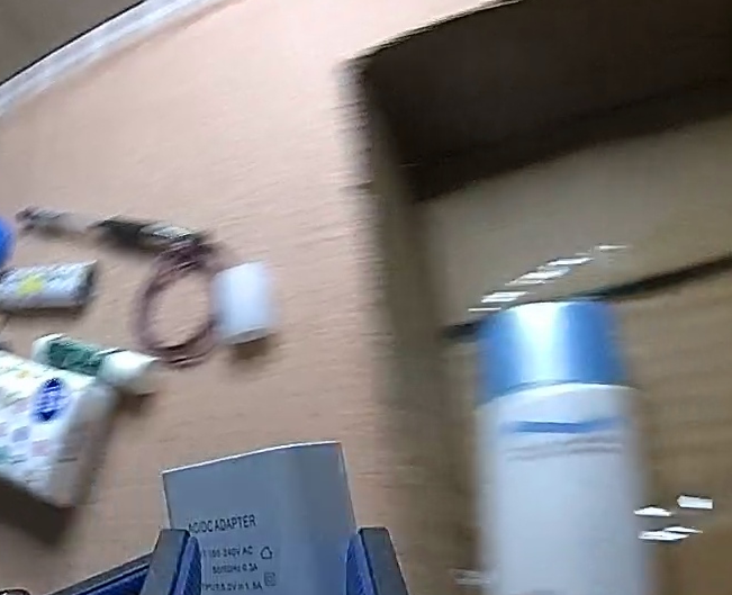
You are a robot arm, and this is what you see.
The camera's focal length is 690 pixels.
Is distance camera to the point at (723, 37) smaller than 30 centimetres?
yes

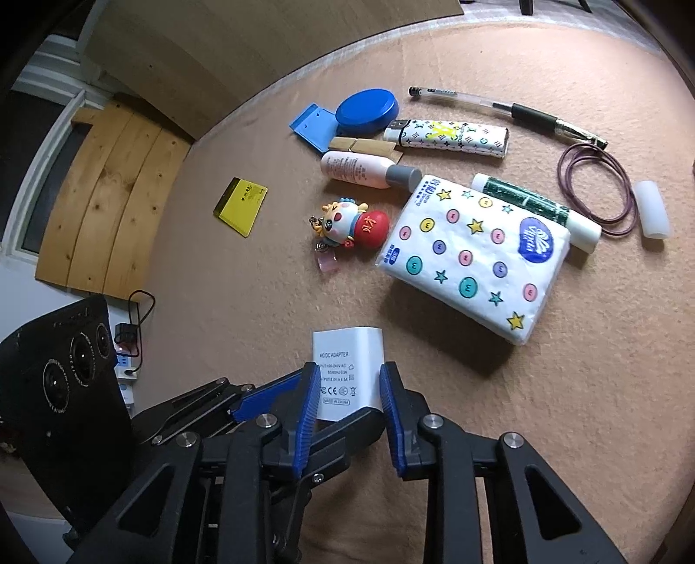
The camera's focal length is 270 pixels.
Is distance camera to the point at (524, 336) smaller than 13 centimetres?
yes

